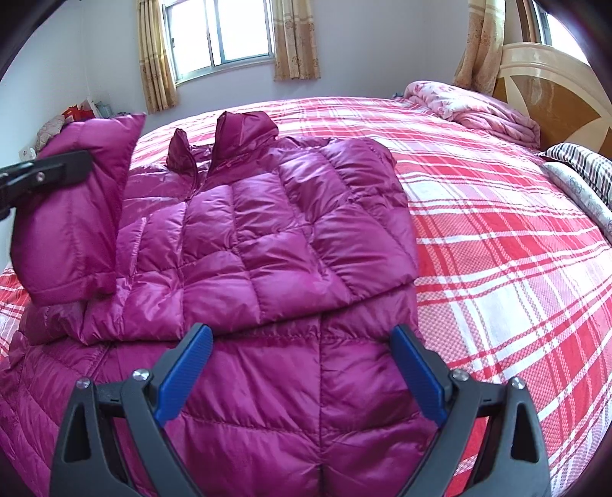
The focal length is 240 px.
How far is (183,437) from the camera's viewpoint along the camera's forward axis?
7.2 cm

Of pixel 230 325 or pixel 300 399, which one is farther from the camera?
pixel 230 325

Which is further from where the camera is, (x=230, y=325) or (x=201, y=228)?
(x=201, y=228)

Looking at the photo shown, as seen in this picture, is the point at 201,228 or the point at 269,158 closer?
the point at 201,228

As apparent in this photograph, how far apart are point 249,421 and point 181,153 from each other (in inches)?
12.49

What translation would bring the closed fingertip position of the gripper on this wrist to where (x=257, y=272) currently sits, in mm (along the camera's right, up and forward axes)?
(-25, 30, 1)

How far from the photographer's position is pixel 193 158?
0.27 m

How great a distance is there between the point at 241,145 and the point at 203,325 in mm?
239

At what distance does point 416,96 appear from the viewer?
29.38 inches

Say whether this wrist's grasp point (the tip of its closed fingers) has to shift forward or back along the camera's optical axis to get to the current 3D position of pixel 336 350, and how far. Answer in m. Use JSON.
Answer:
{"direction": "back", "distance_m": 0.027}

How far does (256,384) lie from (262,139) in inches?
11.31

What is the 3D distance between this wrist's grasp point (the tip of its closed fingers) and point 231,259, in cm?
5.7

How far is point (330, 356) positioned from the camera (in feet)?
0.33

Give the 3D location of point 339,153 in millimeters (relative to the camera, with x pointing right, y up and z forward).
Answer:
(36, 97, 194)

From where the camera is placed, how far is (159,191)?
0.25 meters

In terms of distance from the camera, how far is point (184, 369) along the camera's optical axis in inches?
2.99

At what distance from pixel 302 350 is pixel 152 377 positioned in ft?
0.22

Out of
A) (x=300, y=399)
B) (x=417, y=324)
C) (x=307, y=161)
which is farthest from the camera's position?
(x=307, y=161)

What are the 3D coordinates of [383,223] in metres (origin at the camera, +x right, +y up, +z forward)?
(0.054, 0.024, 0.144)

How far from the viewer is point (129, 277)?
0.14 m

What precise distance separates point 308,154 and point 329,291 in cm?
15.1

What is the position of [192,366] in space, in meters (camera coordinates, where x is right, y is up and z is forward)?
(-0.045, -0.044, 0.083)

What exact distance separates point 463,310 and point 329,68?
2.04m

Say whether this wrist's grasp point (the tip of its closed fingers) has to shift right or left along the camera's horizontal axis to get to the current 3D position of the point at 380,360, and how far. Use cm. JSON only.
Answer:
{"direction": "right", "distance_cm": 3.6}

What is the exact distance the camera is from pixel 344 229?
0.464ft

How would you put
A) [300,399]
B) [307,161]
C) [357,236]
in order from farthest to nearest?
1. [307,161]
2. [357,236]
3. [300,399]

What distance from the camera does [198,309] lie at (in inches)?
4.58
